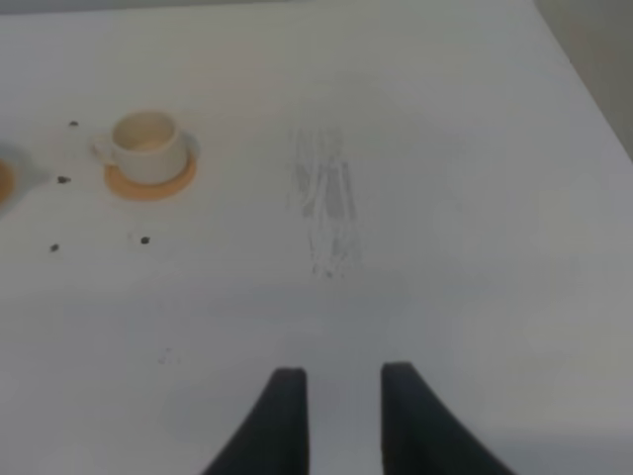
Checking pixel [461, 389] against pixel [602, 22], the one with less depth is pixel [461, 389].
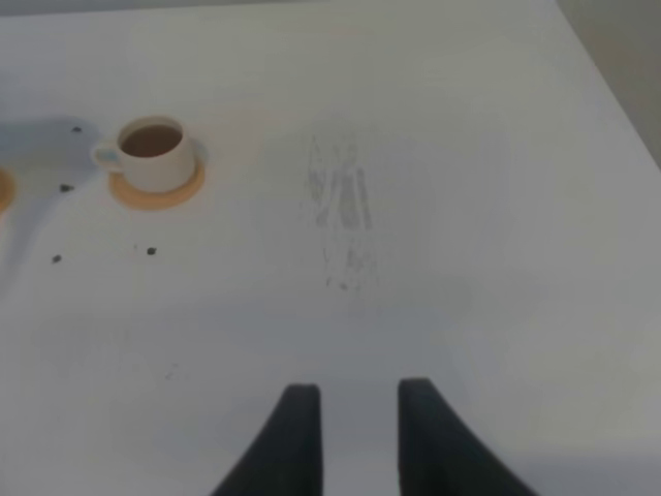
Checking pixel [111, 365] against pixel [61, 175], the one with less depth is pixel [111, 365].
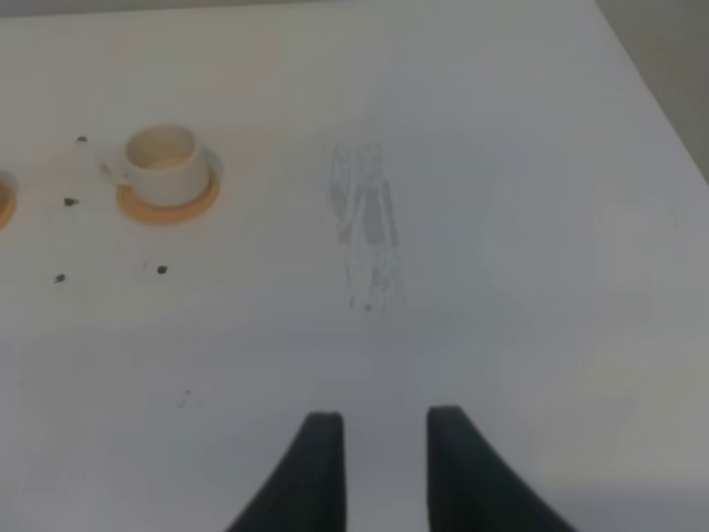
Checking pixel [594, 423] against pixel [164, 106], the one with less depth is pixel [594, 423].
